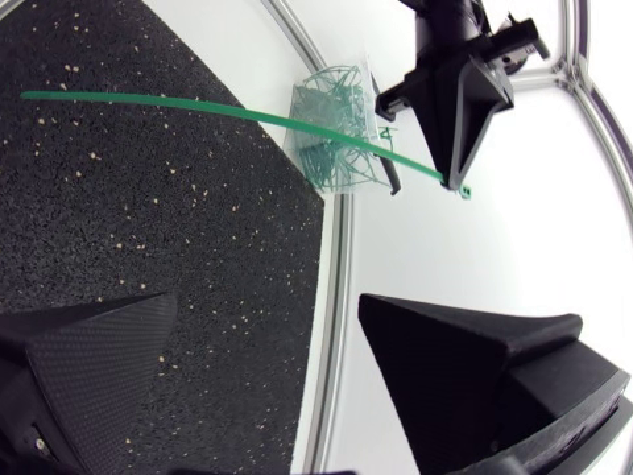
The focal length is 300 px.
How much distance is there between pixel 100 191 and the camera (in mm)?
198

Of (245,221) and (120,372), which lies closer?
(120,372)

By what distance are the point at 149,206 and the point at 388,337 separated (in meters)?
0.241

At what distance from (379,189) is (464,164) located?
38.6 cm

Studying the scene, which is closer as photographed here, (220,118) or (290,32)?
(220,118)

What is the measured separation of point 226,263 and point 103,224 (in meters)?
0.158

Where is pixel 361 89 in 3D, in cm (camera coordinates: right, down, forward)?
(8.3, -24.5, 45.6)

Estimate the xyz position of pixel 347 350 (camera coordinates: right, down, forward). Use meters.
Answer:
(0.070, 0.236, 0.598)

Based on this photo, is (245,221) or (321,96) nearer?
(245,221)

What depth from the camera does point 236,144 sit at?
0.374 meters

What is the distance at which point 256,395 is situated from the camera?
357mm

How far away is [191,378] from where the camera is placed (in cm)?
26.6

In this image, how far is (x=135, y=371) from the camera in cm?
7.4

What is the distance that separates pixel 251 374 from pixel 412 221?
0.480 metres

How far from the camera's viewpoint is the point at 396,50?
651 millimetres

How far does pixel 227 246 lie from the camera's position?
341mm

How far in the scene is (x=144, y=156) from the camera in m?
0.241

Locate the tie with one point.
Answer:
(191, 103)
